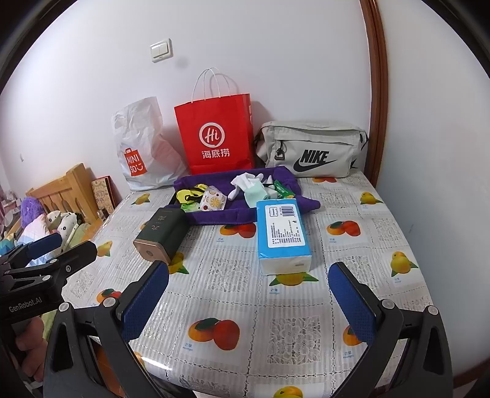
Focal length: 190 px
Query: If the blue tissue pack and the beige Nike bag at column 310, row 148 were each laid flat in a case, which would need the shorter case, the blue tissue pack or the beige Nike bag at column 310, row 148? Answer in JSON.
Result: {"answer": "the blue tissue pack"}
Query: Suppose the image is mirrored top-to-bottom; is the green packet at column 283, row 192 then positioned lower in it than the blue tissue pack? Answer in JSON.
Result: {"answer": "yes"}
